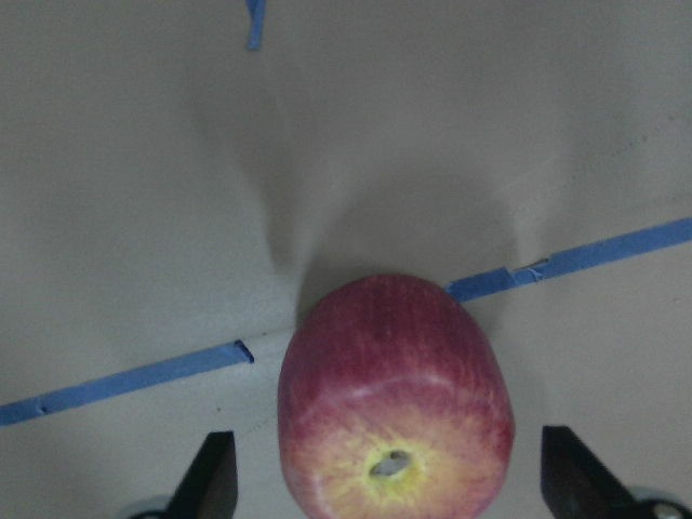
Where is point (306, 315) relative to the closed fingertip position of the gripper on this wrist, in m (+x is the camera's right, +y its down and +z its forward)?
(-0.027, -0.037, 0.027)

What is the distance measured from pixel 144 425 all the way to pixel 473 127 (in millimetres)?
173

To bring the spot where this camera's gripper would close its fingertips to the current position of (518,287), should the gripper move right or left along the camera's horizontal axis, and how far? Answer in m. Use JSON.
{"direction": "right", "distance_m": 0.051}

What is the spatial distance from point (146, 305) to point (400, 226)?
0.096 metres

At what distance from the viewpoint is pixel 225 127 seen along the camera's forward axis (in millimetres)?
156

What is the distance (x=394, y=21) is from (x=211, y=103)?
5.9cm

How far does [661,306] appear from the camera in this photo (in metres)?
0.190

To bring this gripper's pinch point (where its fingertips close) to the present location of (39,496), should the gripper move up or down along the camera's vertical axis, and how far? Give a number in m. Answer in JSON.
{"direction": "down", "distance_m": 0.049}

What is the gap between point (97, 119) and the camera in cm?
15.4

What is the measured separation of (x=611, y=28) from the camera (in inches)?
5.79

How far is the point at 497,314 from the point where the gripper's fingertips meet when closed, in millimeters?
65

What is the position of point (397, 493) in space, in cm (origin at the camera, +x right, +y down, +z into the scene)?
(1.3, 6.3, 13.6)

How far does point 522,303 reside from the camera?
18.8cm

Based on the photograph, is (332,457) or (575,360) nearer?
(332,457)

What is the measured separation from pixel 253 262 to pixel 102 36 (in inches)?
3.23

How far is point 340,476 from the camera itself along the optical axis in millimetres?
133

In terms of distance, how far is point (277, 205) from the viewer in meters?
0.168

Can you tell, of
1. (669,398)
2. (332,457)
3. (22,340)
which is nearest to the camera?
(332,457)

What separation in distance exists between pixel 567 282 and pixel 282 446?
0.116 metres

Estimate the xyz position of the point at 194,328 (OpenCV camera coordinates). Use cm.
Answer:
(-5.8, 2.6, 18.8)

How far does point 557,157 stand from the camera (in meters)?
0.163

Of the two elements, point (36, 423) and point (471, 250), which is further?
point (36, 423)

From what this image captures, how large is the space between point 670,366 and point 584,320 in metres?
0.047

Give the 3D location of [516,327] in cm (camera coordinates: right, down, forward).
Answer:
(6.4, 2.6, 19.2)

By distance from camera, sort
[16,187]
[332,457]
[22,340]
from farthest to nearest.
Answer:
[22,340] > [16,187] > [332,457]

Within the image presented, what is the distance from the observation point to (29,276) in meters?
0.176

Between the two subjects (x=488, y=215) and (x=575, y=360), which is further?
(x=575, y=360)
